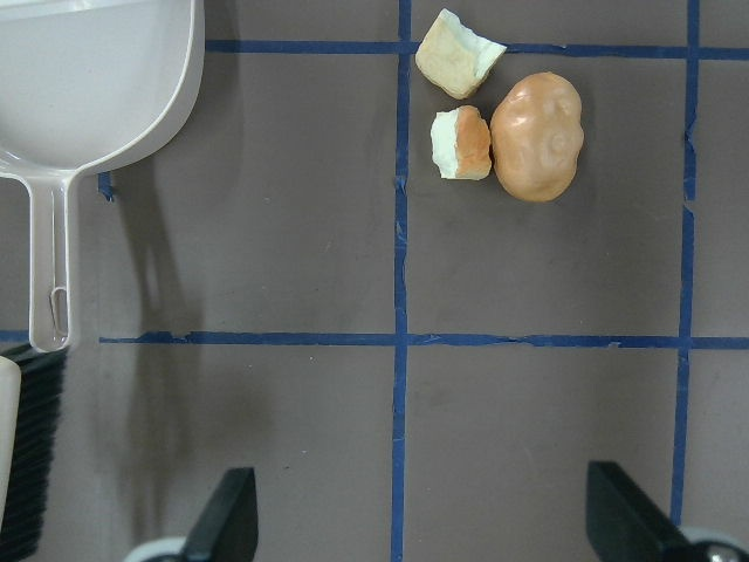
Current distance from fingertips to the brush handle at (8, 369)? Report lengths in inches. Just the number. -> 11.7
